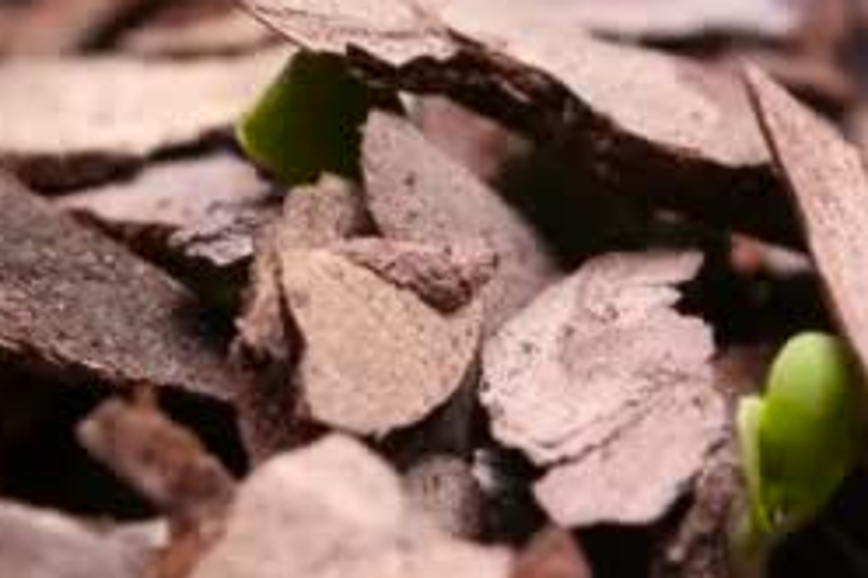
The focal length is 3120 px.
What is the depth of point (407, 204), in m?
0.161
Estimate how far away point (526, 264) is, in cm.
16.5
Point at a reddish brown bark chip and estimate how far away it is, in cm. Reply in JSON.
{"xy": [537, 78], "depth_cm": 16.3}
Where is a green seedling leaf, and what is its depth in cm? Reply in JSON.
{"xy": [803, 432], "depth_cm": 14.9}
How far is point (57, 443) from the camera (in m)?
0.165
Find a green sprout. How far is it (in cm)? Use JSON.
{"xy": [309, 120], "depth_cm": 16.6}
